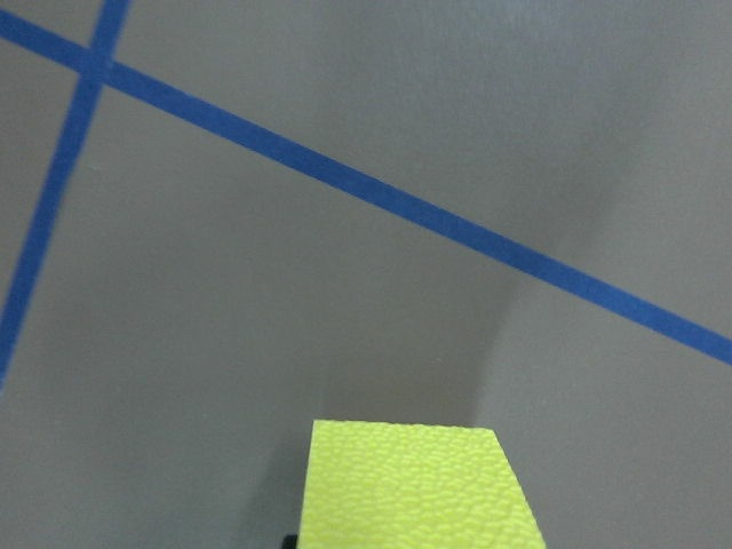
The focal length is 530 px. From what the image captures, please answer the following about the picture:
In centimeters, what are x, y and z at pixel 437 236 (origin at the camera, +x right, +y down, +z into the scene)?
(3.0, -1.5, 22.0)

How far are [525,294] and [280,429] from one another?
0.121 metres

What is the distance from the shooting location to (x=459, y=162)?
0.215 metres

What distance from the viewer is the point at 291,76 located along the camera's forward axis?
8.21 inches

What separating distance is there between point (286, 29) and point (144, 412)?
0.171m

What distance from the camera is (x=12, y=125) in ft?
0.690

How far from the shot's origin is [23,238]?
0.217 meters

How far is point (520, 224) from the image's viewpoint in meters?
0.219

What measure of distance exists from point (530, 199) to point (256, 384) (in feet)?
0.459

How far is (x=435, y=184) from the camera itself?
21.6cm

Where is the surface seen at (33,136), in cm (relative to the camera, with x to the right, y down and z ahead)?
(-13.3, -5.5, 21.1)

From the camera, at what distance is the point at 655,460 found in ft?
0.777

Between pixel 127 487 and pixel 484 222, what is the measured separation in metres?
0.195

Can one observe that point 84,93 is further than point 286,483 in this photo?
No

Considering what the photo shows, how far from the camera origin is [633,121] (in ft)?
0.698

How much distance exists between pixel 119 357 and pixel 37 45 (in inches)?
5.09

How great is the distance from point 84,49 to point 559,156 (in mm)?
194

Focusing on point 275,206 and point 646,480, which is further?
point 646,480

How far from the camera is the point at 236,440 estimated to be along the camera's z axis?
23.3 cm

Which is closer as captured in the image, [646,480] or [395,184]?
[395,184]

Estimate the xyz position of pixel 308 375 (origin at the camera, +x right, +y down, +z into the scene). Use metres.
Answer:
(-0.025, 0.045, 0.229)
